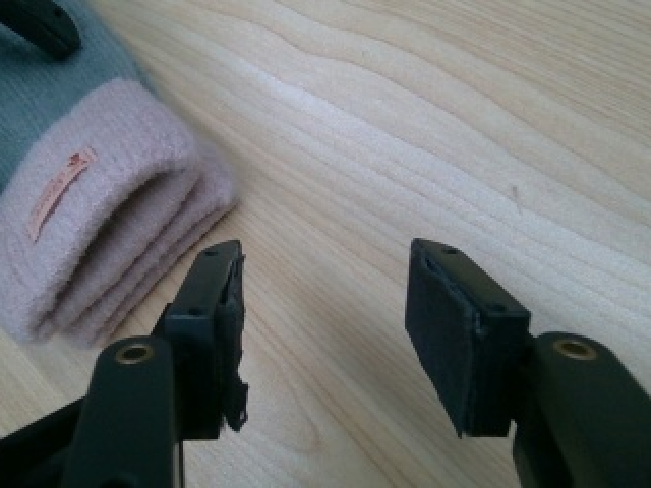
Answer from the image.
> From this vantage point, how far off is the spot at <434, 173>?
Around 155 mm
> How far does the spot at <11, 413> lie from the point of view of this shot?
Around 144 mm
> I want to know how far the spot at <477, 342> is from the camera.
Around 72 mm
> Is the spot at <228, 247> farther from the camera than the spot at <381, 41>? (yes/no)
No
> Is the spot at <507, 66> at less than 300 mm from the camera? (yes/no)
Yes
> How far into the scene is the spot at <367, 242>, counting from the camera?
Around 150 mm
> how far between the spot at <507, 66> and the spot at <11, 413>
Around 214 mm
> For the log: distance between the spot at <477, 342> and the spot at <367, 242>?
Around 80 mm
